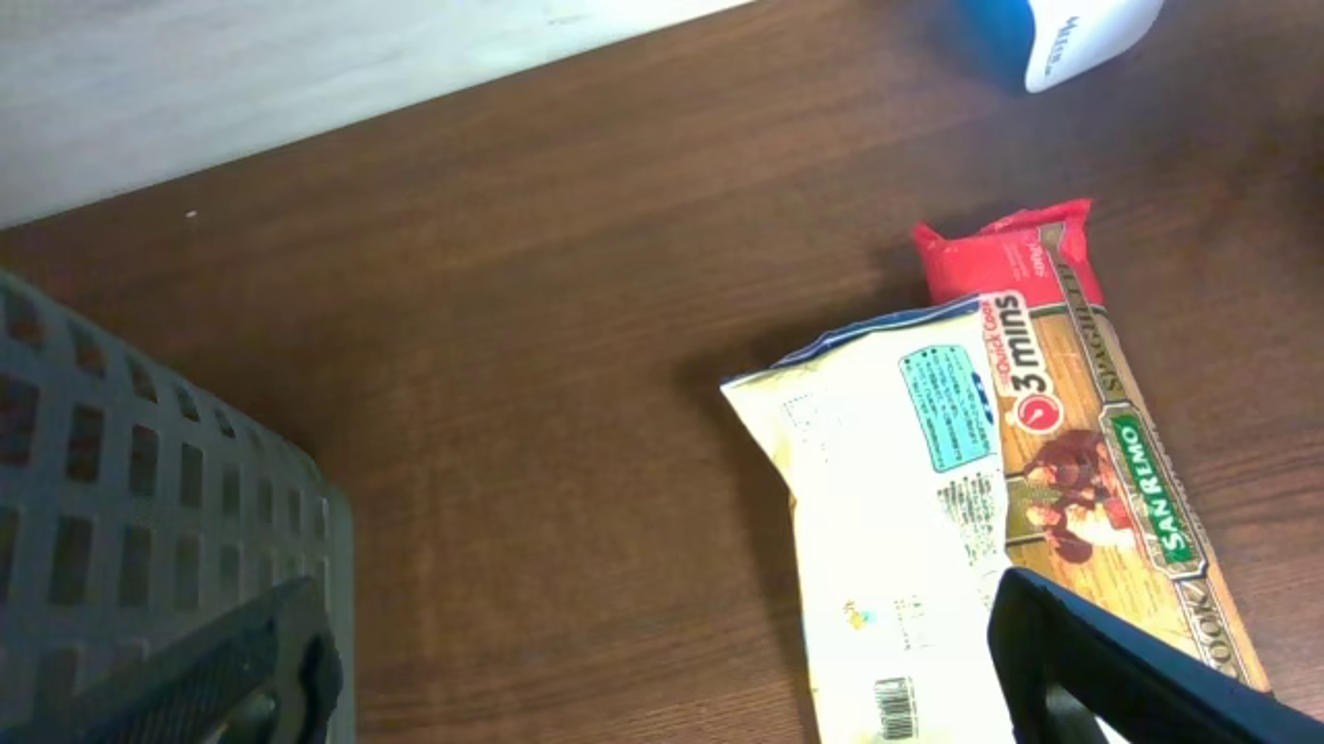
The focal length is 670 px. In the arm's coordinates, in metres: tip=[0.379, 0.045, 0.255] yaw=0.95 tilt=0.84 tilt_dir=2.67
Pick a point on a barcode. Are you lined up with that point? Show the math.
Barcode: at (894, 695)
Spot straight below the gripper: (747, 629)
Gap right in the image ≈ 0.066 m
Gap up in the image ≈ -0.028 m
Image right, in the arm's axes = (cos(yaw), sin(yaw)) = (cos(0.95), sin(0.95)) = (0.582, 0.813)
Image up, in the arm's axes = (-sin(yaw), cos(yaw)) = (-0.813, 0.582)
Move = gap right × image right + gap up × image up = 0.066 × (0.582, 0.813) + (-0.028) × (-0.813, 0.582) = (0.061, 0.037) m
Goal = tip + move = (0.379, 0.045) + (0.061, 0.037) = (0.440, 0.082) m
Length of the move = √(0.061² + 0.037²) = 0.071 m
Lined up (within 0.02 m)? 0.071 ≥ 0.02, so no
